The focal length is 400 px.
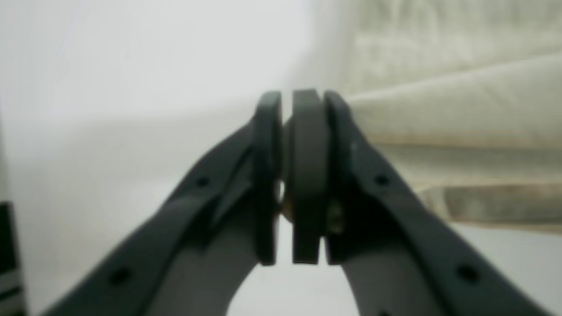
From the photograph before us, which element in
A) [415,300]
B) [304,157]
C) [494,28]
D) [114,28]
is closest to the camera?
[415,300]

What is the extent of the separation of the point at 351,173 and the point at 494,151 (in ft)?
0.41

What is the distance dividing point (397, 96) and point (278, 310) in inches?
5.40

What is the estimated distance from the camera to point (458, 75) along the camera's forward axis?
0.18 m

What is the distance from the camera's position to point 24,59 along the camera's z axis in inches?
11.33

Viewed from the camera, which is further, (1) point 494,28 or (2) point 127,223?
(2) point 127,223

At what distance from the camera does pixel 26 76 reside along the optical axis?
11.36 inches

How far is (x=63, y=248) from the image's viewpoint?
28.6cm

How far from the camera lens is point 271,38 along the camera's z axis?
0.718ft

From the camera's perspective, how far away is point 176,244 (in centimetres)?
7.0

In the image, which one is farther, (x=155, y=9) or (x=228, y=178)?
(x=155, y=9)

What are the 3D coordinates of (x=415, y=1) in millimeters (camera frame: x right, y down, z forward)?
(65, -75, 188)

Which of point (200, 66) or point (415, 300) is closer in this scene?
point (415, 300)

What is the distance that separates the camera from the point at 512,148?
0.18 metres

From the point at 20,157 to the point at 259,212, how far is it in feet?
0.90

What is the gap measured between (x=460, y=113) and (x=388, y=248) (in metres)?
0.13

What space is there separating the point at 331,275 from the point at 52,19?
0.24m

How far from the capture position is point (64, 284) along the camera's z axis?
0.938 ft

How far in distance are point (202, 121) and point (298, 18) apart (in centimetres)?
8.1

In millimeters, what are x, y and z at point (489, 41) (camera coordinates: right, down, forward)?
(96, -53, 179)

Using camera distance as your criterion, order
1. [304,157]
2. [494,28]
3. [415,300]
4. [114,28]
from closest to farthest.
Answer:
[415,300]
[304,157]
[494,28]
[114,28]

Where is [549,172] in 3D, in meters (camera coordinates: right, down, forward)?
(0.119, 0.006, 0.173)

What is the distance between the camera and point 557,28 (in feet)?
0.55
